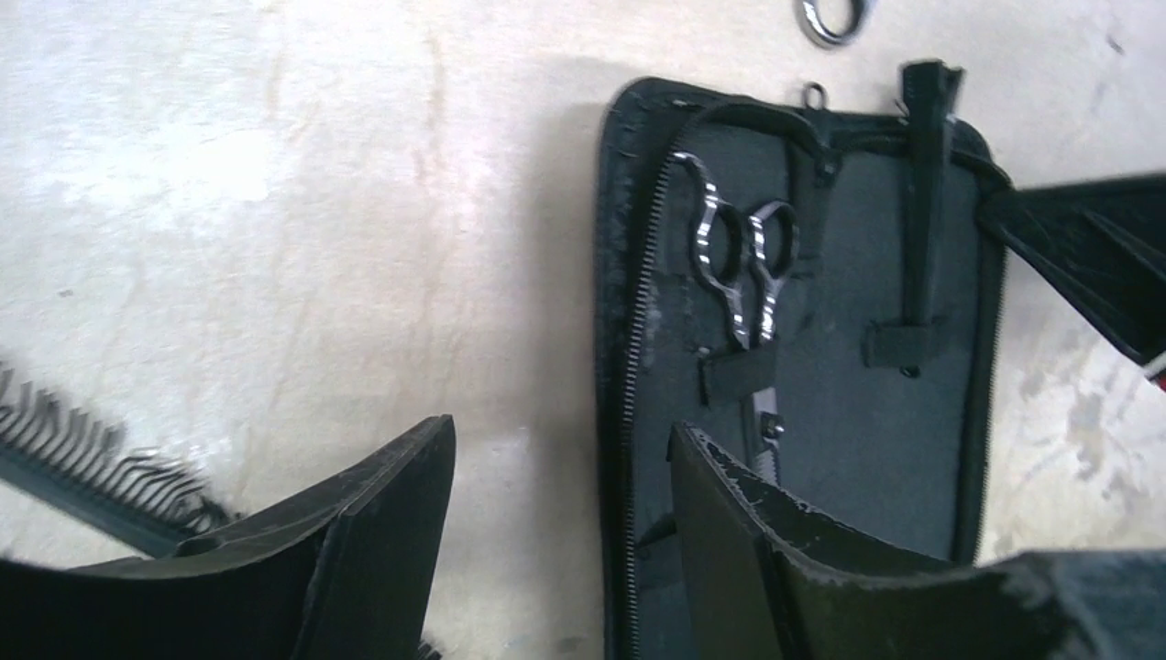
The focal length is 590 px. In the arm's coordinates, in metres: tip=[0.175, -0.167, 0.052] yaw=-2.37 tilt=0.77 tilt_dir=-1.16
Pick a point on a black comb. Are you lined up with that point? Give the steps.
Black comb: pixel (135, 494)
Spot straight below the gripper: (521, 393)
Error right in the image ≈ -0.106 m
Error up in the image ≈ -0.020 m
Image right, in the arm's axes = (cos(yaw), sin(yaw)) = (cos(-2.37), sin(-2.37)) = (-0.717, -0.697)
Image up, in the arm's axes = (-sin(yaw), cos(yaw)) = (0.697, -0.717)
Move = error right × image right + error up × image up = -0.106 × (-0.717, -0.697) + (-0.020) × (0.697, -0.717) = (0.062, 0.088) m
Goal = tip + move = (0.175, -0.167) + (0.062, 0.088) = (0.237, -0.079) m
Length of the move = √(0.062² + 0.088²) = 0.108 m
Lined up (within 0.02 m)? 0.108 ≥ 0.02, so no
